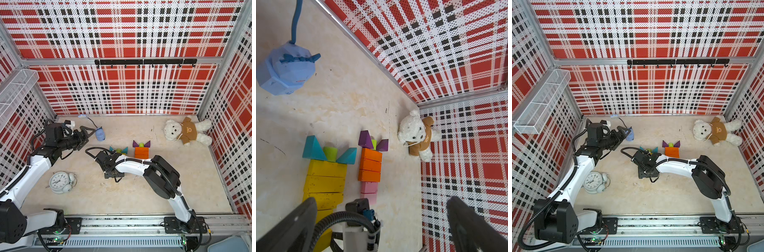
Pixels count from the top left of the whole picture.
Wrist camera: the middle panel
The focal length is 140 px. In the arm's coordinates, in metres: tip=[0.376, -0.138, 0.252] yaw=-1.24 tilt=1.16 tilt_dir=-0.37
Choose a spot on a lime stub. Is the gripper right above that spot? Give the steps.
Lime stub: pixel (330, 153)
Spot straight below the gripper: (256, 187)
Error right in the picture ≈ 0.118 m
Error up in the picture ≈ 0.059 m
Picture right, in the arm's axes = (cos(yaw), sin(yaw)) = (cos(-1.24), sin(-1.24)) = (0.325, -0.946)
Picture up, in the arm's axes = (-sin(yaw), cos(yaw)) = (0.946, 0.325)
Move = error right · picture right + error up · picture up = 0.118 · (0.325, -0.946) + 0.059 · (0.946, 0.325) = (0.094, -0.092) m
Goal = tip + move = (0.376, -0.138) + (0.094, -0.092) = (0.470, -0.230) m
Length of the move = √(0.094² + (-0.092)²) = 0.132 m
Lined up (within 0.02 m)? 0.132 ≥ 0.02, so no
